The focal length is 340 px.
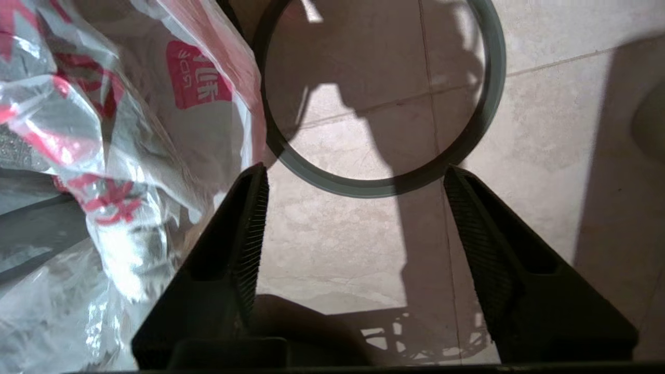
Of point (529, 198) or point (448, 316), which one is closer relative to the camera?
point (529, 198)

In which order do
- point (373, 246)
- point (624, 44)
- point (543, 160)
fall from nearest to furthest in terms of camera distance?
point (624, 44) < point (543, 160) < point (373, 246)

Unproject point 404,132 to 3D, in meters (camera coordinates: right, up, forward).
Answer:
(0.081, 0.063, 0.382)

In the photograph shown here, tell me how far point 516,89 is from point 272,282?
0.425 metres

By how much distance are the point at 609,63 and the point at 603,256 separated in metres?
0.295

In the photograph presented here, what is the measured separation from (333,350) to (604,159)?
0.485 m

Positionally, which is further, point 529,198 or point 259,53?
point 529,198

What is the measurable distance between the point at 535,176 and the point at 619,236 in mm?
177

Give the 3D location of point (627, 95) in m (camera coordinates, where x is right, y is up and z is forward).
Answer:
(0.312, 0.098, 0.352)

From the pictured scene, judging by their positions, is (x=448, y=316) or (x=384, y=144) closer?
(x=384, y=144)

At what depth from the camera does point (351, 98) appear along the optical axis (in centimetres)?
36.2

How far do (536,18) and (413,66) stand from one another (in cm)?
11.8

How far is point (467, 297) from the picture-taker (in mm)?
543

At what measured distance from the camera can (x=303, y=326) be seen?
1.929 feet

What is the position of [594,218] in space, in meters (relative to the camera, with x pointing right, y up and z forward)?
(0.350, -0.041, 0.445)

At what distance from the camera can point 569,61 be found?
0.334m

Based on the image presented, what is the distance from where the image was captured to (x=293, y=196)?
17.21 inches

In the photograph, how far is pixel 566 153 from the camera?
0.392 meters

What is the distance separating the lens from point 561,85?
0.347 meters

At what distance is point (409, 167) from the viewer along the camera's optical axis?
1.335 ft

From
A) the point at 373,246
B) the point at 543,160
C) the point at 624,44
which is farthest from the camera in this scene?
the point at 373,246

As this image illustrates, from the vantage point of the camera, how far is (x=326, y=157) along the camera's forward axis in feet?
1.325

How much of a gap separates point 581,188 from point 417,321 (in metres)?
0.326
